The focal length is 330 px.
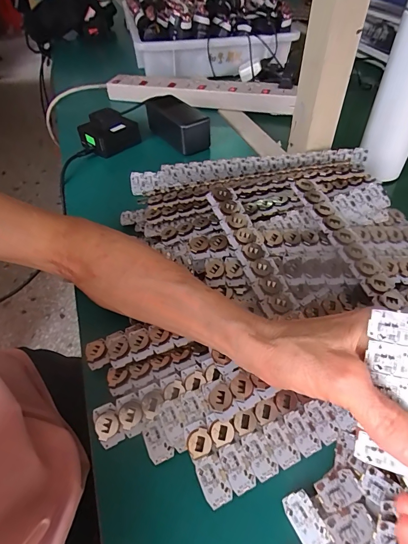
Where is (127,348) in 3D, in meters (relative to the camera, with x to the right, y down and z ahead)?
(-0.066, 0.066, 0.284)

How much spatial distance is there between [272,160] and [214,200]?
0.127 meters

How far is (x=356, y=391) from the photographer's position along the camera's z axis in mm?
177

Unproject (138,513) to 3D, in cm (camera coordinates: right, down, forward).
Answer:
(-4.5, 16.6, 22.9)

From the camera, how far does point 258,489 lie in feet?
0.745

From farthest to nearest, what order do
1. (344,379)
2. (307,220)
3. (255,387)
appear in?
1. (307,220)
2. (255,387)
3. (344,379)

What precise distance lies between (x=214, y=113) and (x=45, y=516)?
64.6 centimetres

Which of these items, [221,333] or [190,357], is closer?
[221,333]

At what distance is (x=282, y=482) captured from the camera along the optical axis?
228 mm

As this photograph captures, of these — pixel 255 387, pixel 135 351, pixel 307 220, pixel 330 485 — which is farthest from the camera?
pixel 307 220

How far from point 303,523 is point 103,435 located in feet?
0.491

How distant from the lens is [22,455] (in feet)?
1.057

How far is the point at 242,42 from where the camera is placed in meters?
0.699

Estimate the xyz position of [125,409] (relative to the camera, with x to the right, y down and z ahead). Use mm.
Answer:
(-61, 106, 256)

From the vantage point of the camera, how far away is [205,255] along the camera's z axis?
312 mm

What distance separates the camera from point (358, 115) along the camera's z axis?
30.95 inches

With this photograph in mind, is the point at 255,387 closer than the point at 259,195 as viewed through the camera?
Yes

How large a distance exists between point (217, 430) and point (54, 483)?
0.219 m

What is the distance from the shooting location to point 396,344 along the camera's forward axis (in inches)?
7.37

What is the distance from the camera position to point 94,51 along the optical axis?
1.063 metres

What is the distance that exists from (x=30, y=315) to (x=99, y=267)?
113.2 centimetres

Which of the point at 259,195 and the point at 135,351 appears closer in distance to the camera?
the point at 135,351

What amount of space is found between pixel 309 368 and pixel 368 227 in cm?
21.8
